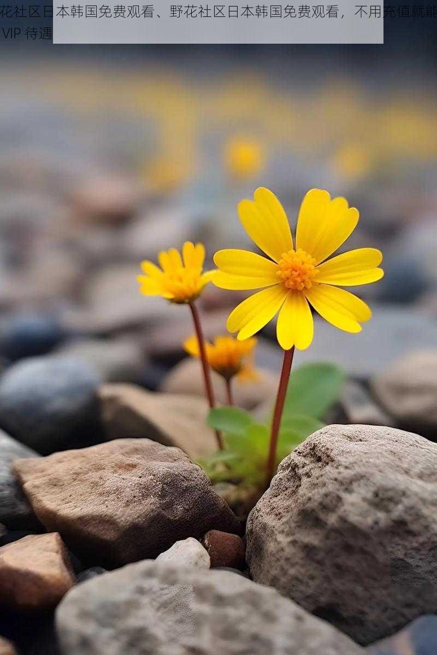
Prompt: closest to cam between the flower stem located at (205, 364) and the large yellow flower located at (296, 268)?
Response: large yellow flower

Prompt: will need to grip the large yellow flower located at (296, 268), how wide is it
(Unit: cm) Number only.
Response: 3.5

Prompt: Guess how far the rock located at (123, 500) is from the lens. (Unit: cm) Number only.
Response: 19.2

